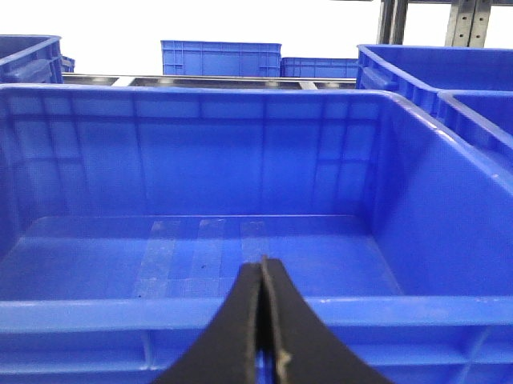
Operator: lateral/vertical alignment correction for the box at (199, 312)
Round it. Tell me briefly.
Robot: Jog 0.02 metres to the left and 0.02 metres down.
Operator: Moving forward 0.044 metres along where it's aimed, does the hand stay short of the box at (199, 312)?
Robot: nope
